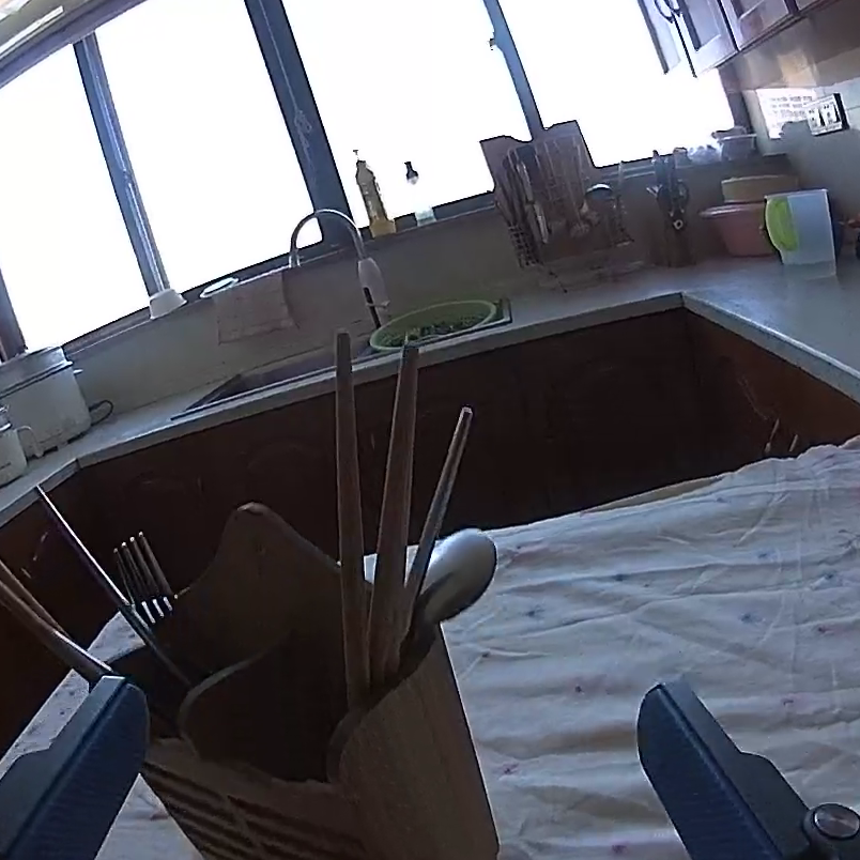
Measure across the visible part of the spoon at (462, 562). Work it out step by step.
Actual span ≈ 3.3 cm
Edge pixels: (444, 623), (473, 529)
Span in pixels = √((473 − 444)² + (623 − 529)²) = 98 px
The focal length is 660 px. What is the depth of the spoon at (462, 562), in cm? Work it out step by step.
Distance from the camera = focal length × actual span ÷ span in pixels = 660 × 3.3 ÷ 98 = 22.2 cm
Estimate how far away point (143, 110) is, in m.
1.840
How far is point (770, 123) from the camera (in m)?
1.436
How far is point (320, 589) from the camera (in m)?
0.248
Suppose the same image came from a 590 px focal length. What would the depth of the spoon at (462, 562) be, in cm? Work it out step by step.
Distance from the camera = focal length × actual span ÷ span in pixels = 590 × 3.3 ÷ 98 = 19.9 cm
